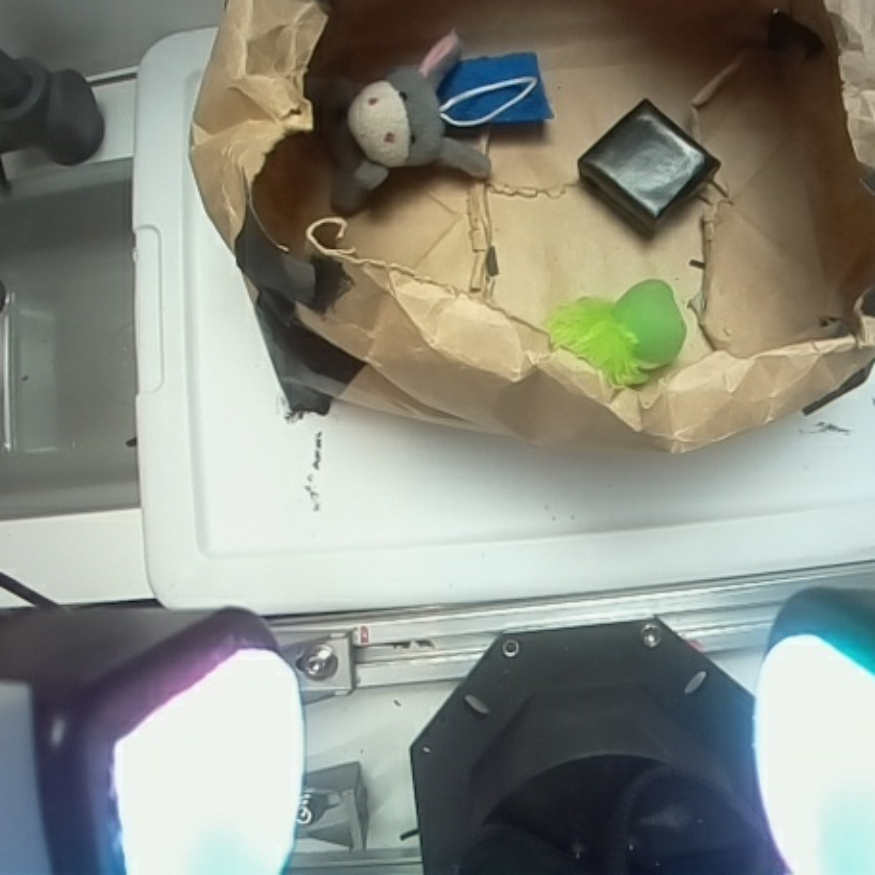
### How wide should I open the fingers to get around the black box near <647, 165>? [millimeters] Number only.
45

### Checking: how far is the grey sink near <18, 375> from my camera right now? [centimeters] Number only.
30.2

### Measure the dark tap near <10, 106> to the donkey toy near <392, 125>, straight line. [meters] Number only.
0.193

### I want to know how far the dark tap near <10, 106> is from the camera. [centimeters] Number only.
27.7

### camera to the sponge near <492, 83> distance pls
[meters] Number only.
0.277

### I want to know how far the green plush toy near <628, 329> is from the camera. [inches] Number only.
10.4

